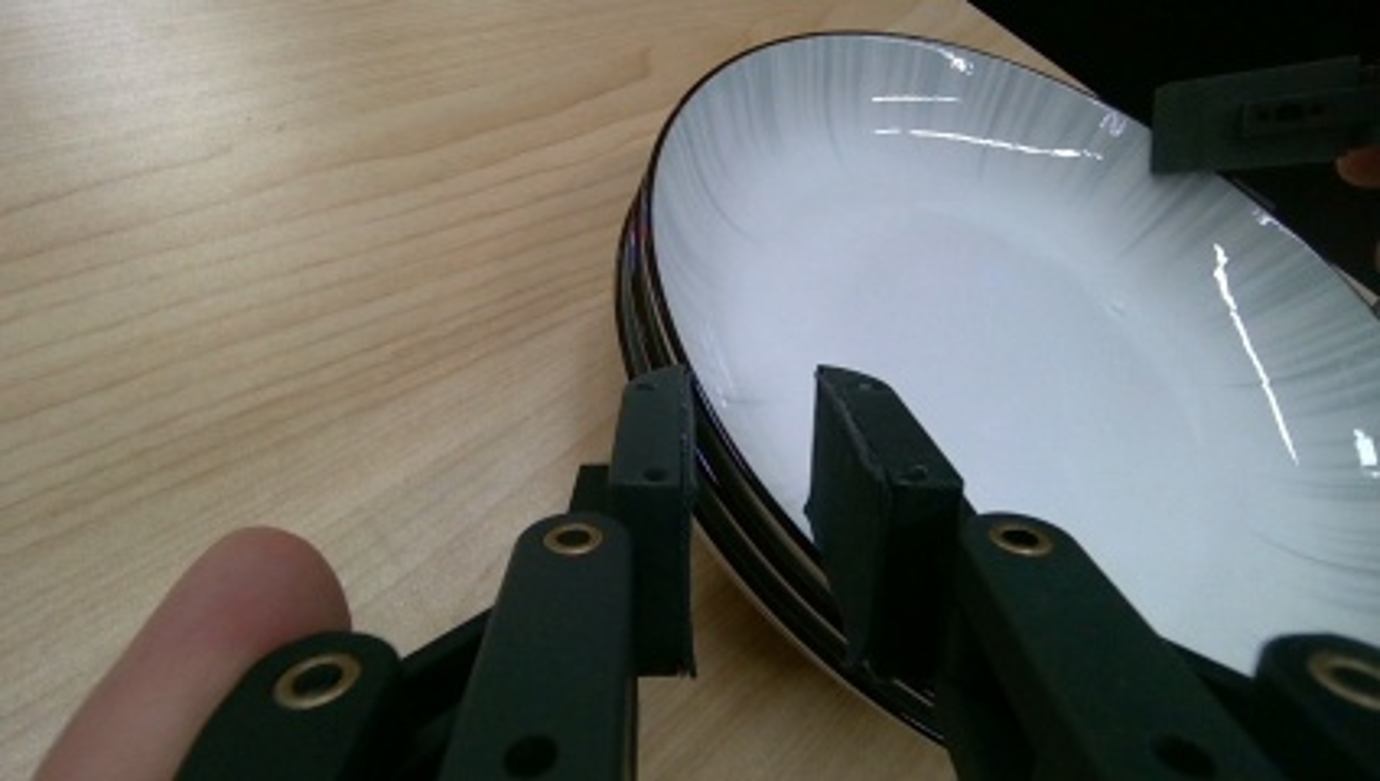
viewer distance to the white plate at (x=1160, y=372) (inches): 7.5
